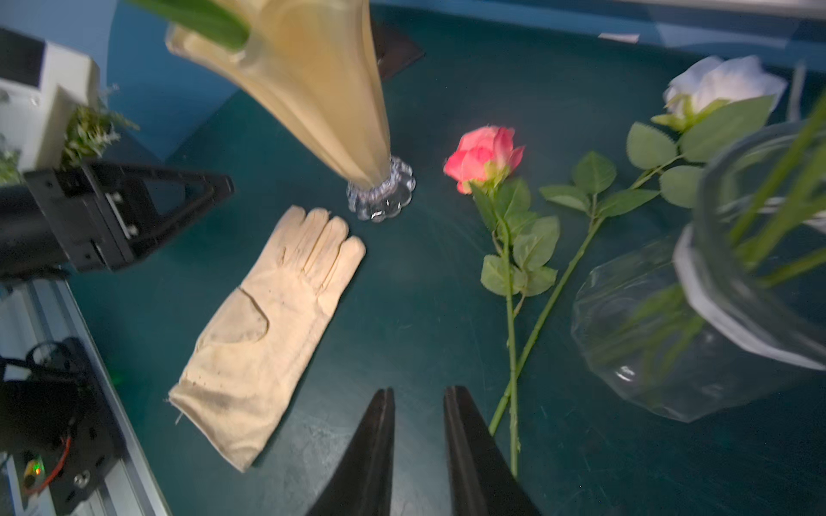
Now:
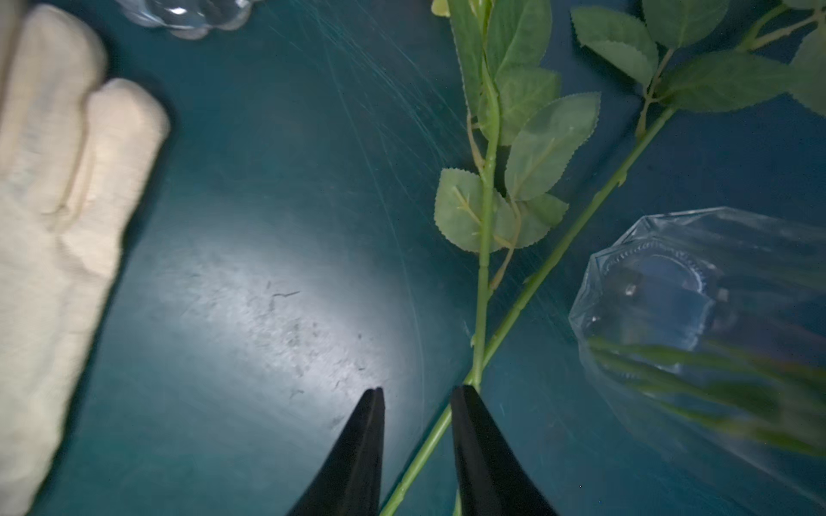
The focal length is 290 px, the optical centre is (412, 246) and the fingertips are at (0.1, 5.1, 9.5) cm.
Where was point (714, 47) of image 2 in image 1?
[616, 190]
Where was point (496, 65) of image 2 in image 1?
[503, 213]
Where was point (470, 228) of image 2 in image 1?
[499, 282]
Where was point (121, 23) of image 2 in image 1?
[355, 220]
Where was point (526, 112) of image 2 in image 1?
[520, 228]
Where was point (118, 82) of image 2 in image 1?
[352, 237]
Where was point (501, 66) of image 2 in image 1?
[506, 213]
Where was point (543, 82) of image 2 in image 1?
[529, 216]
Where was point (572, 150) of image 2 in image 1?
[553, 244]
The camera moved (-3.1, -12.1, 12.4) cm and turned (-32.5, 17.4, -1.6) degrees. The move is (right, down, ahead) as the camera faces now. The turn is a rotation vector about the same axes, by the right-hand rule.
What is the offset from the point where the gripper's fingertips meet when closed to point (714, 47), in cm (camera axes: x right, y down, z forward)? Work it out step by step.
Same point in image 1: (616, 190)
Lens distortion: small
With the camera's turn undone = (616, 190) rotated by (32.5, -17.4, 1.6) degrees = (546, 10)
Parallax in x = 546 - 714 = -168 px
Pixels from centre = 546 - 412 = 134 px
Depth = (focal length * move right - pixels from centre * move ahead) / parallax = (290 * (-3.1) - 134 * 12.4) / (-168) = (-899 - 1661.6) / (-168) = -2560.6 / (-168) = 15.2 cm
Right of the camera ~ 16.0 cm
Down from the camera ~ -9.8 cm
Offset = (right, down, depth) - fingertips = (16.0, -9.8, 15.2) - (0.1, 5.1, 9.5) = (15.9, -14.9, 5.7) cm
Between the fingers? no
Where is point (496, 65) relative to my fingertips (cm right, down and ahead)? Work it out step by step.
Same point in image 1: (503, 213)
Lens distortion: small
With the camera's turn undone = (503, 213) rotated by (32.5, -17.4, 1.6) degrees = (425, 20)
Parallax in x = 425 - 496 = -71 px
Pixels from centre = 425 - 412 = 13 px
Depth = (focal length * move right - pixels from centre * move ahead) / parallax = (290 * (-3.1) - 13 * 12.4) / (-71) = (-899 - 161.2) / (-71) = -1060.2 / (-71) = 14.9 cm
Right of the camera ~ 4.3 cm
Down from the camera ~ -8.6 cm
Offset = (right, down, depth) - fingertips = (4.3, -8.6, 14.9) - (0.1, 5.1, 9.5) = (4.2, -13.7, 5.4) cm
Between the fingers? no
